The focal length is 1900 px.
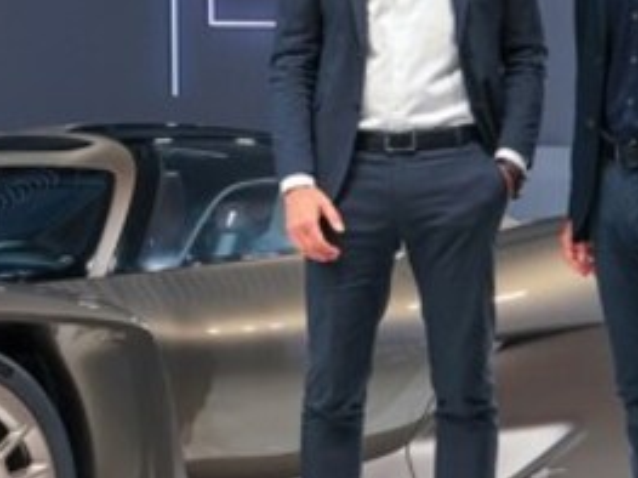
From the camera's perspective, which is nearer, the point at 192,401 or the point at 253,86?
the point at 192,401

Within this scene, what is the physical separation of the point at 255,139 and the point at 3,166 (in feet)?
1.82

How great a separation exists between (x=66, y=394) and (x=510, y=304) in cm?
111

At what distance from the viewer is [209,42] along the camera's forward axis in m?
14.7

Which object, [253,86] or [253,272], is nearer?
[253,272]

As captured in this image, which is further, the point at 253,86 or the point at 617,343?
the point at 253,86

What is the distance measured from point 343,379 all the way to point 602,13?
770 mm

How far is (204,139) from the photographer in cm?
393

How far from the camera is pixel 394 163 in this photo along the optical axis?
127 inches

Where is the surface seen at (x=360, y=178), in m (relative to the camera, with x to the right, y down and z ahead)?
(0.07, -0.10, 3.25)

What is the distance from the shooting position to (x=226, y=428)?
11.4 feet

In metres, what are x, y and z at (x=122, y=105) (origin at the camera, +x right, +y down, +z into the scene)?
(-1.48, -1.01, 14.27)

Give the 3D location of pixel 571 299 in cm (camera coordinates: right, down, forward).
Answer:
(53, 13, 408)

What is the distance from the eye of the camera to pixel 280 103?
3.31 meters

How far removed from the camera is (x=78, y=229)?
3606 millimetres

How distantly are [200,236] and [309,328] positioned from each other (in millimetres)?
460

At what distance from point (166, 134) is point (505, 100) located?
33.5 inches

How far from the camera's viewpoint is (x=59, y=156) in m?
3.82

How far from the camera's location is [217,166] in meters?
3.85

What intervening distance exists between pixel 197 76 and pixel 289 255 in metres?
10.9

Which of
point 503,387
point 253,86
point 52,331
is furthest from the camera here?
point 253,86

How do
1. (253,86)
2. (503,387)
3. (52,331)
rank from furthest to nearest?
(253,86) → (503,387) → (52,331)

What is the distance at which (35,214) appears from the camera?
3.69m
